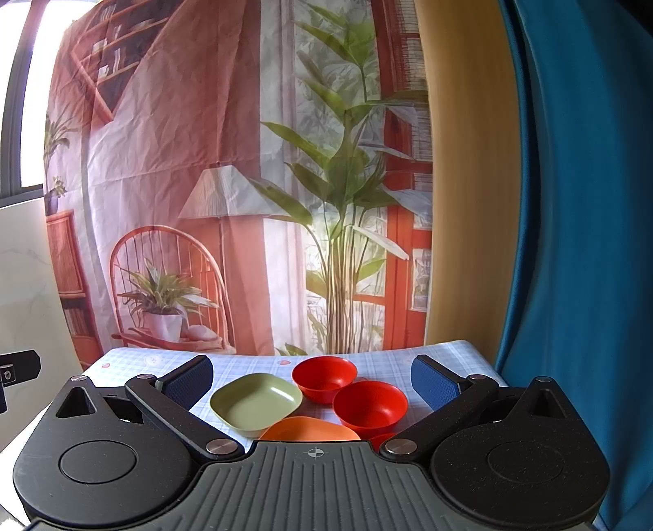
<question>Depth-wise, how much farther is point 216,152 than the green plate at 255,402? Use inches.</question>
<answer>about 5.3 inches</answer>
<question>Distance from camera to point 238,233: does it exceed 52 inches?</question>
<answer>no</answer>
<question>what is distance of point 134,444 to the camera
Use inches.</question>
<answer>about 2.0 inches</answer>
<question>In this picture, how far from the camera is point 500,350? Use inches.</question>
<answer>about 28.3 inches</answer>
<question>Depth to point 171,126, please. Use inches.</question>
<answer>about 25.3 inches</answer>
